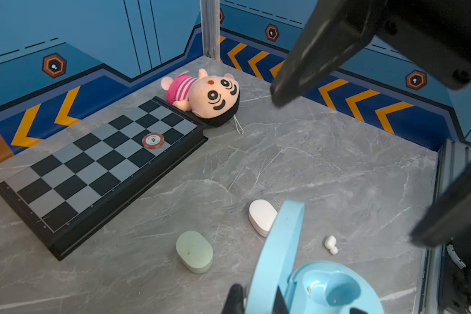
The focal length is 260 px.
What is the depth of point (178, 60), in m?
0.810
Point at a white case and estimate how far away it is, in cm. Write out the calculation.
Pixel: (261, 215)
Edges: (254, 229), (267, 201)
Span in pixels = √((267 − 254)² + (229 − 201)²) = 31 px
Real span ≈ 4.8 cm
Distance from the camera = focal length × real span / span in pixels = 260 × 4.8 / 31 = 40.3 cm
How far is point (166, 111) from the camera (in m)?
0.568
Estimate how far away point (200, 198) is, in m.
0.465
